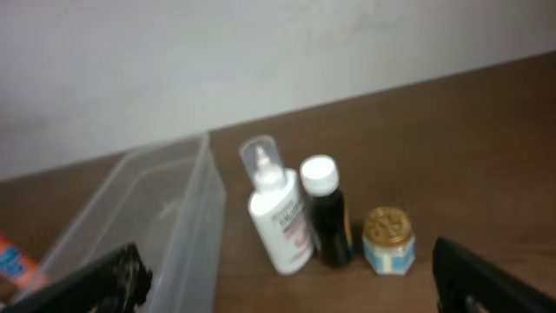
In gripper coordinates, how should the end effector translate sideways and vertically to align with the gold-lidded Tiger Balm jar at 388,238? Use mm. 93 mm to the right; 87 mm down.
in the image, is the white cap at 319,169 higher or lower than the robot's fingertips Higher.
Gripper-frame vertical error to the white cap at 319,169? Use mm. 35 mm down.
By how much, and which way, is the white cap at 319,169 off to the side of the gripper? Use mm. 35 mm to the right.
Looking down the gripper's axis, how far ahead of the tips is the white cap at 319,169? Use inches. 5 in.
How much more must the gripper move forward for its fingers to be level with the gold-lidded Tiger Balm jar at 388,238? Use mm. 111 mm.
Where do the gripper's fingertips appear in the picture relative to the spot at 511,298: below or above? Above.
